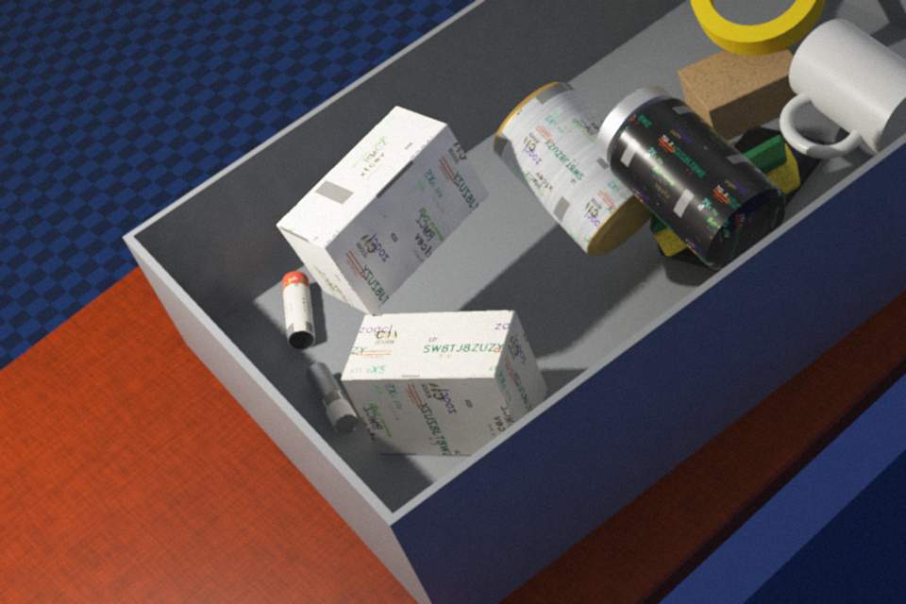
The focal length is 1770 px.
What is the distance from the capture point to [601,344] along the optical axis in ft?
4.161

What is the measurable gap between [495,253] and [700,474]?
290mm

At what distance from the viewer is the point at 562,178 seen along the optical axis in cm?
123.3

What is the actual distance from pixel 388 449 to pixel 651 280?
0.231 metres

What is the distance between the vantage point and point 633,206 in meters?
1.224

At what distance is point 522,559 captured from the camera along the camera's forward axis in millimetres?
1131

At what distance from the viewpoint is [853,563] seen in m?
0.551

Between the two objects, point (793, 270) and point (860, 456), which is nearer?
point (860, 456)

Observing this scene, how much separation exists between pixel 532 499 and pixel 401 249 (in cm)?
22.3

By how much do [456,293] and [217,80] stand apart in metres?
1.672

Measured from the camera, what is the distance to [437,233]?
125.4cm

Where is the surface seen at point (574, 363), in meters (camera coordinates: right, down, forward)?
(0.086, 0.044, 1.264)

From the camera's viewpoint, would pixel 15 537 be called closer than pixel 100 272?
Yes

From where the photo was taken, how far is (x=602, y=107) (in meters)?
1.460

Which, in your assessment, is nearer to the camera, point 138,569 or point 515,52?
point 138,569

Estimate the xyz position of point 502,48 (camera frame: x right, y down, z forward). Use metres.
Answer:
(0.040, -0.206, 1.443)

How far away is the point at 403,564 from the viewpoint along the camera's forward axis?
110.6 centimetres
